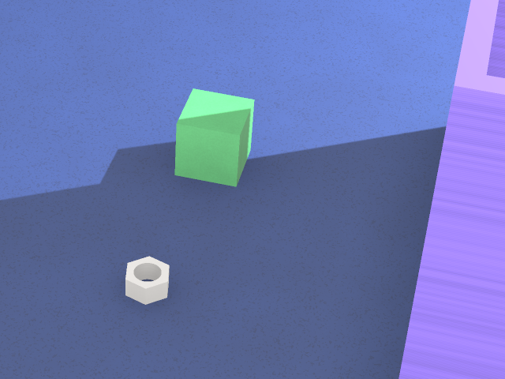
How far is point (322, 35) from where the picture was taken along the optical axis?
0.795 m

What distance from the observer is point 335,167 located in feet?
2.275

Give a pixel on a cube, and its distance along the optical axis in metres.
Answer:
[214, 137], 0.660 metres

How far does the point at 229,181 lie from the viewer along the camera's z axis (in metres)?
0.674

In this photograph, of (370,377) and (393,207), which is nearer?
(370,377)

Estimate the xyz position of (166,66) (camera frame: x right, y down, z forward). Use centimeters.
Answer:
(-4.9, -7.0, 75.8)

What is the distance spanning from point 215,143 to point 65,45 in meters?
0.152

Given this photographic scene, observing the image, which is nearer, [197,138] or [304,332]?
[304,332]

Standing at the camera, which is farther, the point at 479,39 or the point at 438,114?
the point at 438,114

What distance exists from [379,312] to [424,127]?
15.2 centimetres

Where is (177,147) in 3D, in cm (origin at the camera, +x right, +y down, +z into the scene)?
(-3.8, -2.1, 66.9)

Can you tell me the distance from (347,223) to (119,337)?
0.450 ft

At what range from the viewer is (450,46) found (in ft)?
2.607

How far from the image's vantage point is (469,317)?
41.0 cm

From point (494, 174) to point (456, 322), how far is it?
59mm

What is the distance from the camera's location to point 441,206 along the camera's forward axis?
387 mm

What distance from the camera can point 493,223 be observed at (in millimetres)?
387

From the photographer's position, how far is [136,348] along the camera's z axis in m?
0.582
